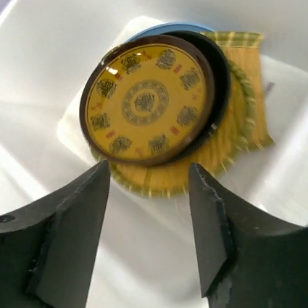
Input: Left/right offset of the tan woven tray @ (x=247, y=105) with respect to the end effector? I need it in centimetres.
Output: right by 9 cm
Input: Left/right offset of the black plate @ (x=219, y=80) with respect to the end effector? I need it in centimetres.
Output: right by 6 cm
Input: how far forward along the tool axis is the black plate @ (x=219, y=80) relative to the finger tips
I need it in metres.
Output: ~0.14 m
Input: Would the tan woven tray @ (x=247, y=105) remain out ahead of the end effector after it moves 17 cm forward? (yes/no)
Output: no
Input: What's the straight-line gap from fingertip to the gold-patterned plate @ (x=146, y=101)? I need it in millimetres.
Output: ~171 mm
